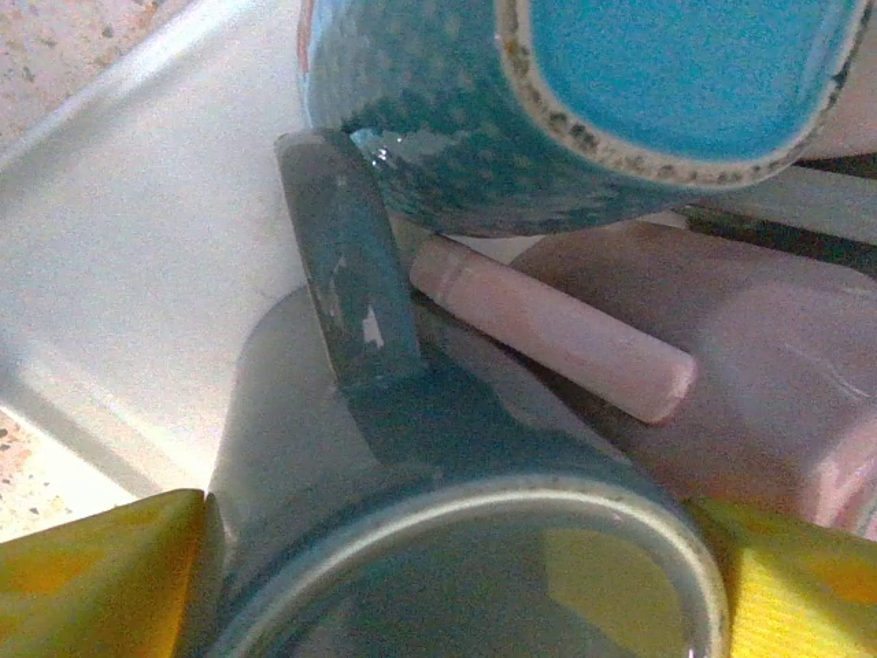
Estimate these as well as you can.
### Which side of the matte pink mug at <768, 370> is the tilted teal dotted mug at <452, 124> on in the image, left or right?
Left.

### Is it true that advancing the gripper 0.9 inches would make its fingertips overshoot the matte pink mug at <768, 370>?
Yep.

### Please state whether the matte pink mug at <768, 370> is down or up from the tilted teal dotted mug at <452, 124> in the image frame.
Down.

